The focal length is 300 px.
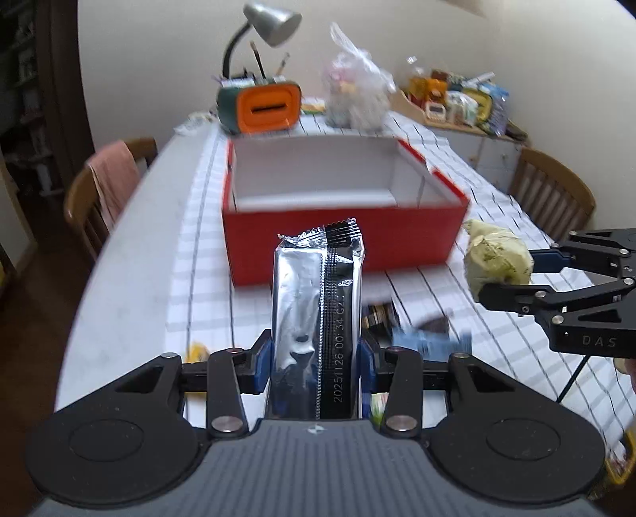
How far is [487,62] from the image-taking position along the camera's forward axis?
99.6cm

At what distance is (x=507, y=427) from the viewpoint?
50 mm

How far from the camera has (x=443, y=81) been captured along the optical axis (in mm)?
881

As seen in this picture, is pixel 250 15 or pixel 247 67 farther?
pixel 247 67

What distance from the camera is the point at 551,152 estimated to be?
0.871 metres

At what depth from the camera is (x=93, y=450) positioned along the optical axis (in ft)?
0.132

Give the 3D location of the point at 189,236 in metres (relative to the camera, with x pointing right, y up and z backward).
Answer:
(-0.179, 0.040, -0.398)

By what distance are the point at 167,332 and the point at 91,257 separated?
1.336 ft

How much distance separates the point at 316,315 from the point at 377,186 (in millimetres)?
430

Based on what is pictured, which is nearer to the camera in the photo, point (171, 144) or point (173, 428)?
point (173, 428)

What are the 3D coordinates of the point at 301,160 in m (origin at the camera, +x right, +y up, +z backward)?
(-0.022, 0.166, -0.457)

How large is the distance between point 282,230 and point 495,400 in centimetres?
24.7

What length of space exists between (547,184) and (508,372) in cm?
110.0

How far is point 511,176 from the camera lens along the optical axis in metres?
1.084

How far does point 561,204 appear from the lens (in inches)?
34.30

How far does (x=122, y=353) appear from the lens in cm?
25.7

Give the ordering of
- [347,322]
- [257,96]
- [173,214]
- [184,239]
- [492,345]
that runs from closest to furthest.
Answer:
[347,322] → [492,345] → [184,239] → [173,214] → [257,96]

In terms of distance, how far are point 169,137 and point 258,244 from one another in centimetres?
102.4

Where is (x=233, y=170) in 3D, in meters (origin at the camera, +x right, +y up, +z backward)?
(-0.105, 0.122, -0.362)

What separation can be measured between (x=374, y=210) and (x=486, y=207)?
37.1cm

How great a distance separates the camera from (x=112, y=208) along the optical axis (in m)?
0.638

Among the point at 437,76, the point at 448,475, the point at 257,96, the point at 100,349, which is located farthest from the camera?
the point at 437,76

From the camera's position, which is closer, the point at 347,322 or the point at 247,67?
the point at 347,322
